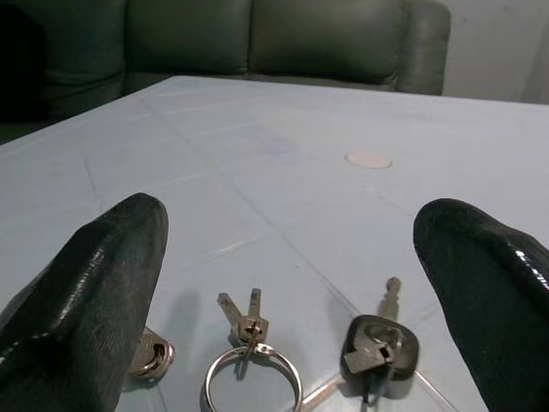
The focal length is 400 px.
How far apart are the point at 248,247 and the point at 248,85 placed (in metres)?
0.562

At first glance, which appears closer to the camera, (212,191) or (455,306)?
(455,306)

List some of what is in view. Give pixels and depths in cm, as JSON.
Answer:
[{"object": "keys", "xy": [253, 368], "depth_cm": 18.4}]

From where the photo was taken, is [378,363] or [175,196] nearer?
[378,363]

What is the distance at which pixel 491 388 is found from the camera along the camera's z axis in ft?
0.249

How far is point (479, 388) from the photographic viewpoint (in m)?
0.080

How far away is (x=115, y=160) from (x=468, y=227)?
36.7 centimetres

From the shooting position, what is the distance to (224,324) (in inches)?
8.09

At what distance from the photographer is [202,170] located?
1.251 feet

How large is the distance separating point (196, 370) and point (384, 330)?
0.091m

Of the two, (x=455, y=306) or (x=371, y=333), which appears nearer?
(x=455, y=306)

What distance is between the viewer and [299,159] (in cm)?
42.5

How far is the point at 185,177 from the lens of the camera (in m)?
0.364

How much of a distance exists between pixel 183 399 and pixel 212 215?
0.510 feet

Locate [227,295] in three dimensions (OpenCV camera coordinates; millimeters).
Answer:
(-26, 49, 223)

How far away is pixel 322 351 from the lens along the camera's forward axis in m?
0.196

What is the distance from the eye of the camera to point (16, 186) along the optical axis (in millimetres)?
323

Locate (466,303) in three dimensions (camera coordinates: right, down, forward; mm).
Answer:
(39, 19, 82)
